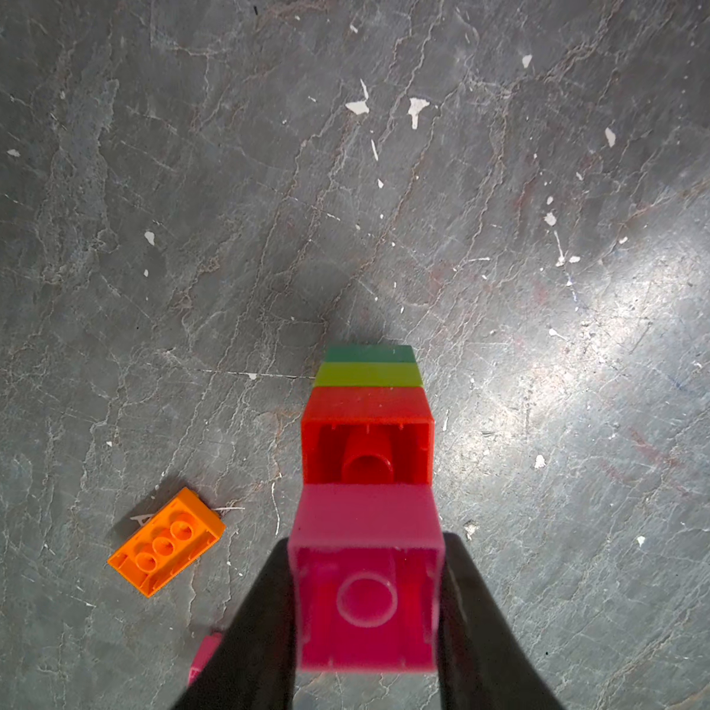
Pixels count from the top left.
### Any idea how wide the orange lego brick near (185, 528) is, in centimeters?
3.2 centimeters

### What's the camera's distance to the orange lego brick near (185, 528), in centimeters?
22.3 centimeters

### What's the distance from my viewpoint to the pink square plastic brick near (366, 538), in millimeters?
70 millimeters

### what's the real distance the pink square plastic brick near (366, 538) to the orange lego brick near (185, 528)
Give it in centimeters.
19.5 centimeters

